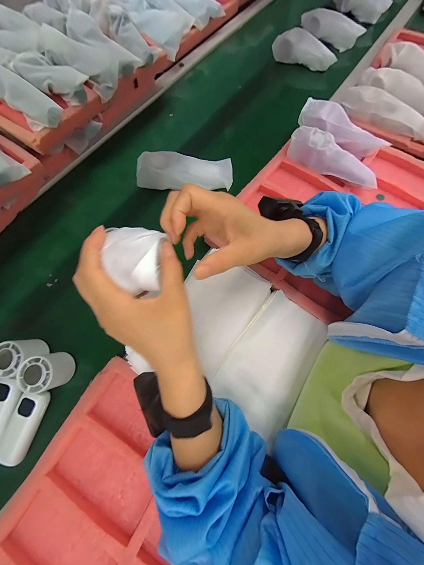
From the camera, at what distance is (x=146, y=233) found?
207 mm

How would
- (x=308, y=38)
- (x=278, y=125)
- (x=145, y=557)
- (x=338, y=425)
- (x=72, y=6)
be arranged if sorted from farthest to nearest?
(x=278, y=125), (x=308, y=38), (x=72, y=6), (x=145, y=557), (x=338, y=425)

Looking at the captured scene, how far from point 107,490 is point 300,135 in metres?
0.700

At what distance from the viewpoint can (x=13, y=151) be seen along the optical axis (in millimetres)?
446

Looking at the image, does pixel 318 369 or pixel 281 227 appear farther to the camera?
pixel 318 369

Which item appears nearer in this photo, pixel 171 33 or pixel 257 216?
pixel 257 216

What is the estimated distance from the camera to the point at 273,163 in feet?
1.604

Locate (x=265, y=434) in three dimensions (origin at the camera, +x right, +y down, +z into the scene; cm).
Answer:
(7.4, 21.2, 31.1)

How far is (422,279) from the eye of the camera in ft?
0.612

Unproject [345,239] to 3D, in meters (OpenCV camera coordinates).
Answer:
(0.180, -0.058, 0.300)

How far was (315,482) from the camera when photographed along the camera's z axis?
19.2cm

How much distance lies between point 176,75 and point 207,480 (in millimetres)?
918

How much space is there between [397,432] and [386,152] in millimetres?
561

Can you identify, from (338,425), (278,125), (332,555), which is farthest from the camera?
(278,125)

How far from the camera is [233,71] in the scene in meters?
0.836

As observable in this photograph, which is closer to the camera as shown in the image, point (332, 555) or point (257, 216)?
point (332, 555)

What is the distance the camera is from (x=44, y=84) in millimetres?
444

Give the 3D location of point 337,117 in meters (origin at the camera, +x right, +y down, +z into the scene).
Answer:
(0.263, -0.347, 0.468)

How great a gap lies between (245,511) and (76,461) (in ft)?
0.840

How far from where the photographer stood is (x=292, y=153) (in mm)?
479

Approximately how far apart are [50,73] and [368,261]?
0.661 m

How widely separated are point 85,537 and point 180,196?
0.432m

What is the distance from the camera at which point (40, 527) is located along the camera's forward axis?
29.1 cm
